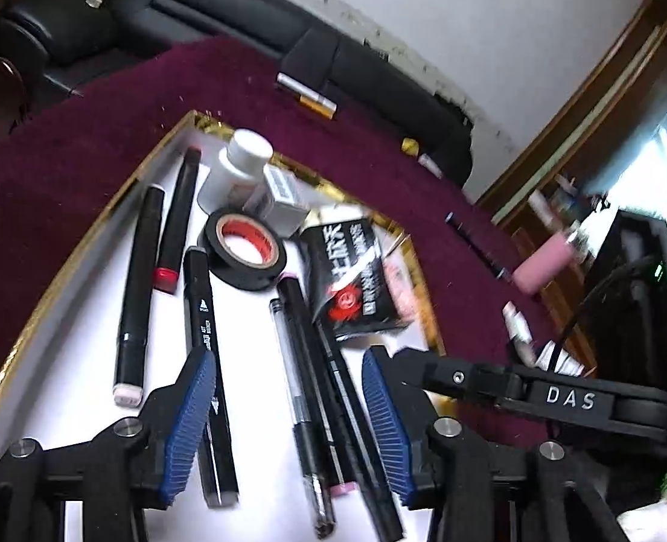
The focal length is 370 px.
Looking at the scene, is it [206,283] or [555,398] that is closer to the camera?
[555,398]

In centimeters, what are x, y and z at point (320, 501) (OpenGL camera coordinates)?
(-0.3, -11.2, -15.6)

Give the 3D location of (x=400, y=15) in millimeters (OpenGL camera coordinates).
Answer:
(351, 1169, -1402)

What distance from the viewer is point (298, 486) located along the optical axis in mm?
160

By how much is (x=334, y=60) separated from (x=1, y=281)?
1.51m

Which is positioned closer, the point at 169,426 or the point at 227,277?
the point at 169,426

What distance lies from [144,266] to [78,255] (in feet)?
0.15

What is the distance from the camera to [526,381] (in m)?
0.11

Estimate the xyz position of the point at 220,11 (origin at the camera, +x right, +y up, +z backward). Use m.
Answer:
(-0.406, 1.010, -1.131)

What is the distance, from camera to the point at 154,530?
106mm

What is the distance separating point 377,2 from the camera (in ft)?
4.46

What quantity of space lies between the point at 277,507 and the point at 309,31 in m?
1.55

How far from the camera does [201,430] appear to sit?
0.09m

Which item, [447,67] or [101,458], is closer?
[101,458]

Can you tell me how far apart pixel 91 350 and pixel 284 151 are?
12.61 inches

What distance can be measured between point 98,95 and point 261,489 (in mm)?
326

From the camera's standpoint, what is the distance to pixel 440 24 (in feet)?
4.69

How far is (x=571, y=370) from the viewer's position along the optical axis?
430mm

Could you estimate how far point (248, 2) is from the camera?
114.1 cm

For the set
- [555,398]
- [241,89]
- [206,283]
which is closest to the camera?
[555,398]

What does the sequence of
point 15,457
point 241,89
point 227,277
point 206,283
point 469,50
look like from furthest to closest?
point 469,50 > point 241,89 > point 227,277 > point 206,283 > point 15,457

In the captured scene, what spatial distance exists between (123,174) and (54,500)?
0.22 metres

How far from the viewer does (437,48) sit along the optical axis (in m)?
1.51
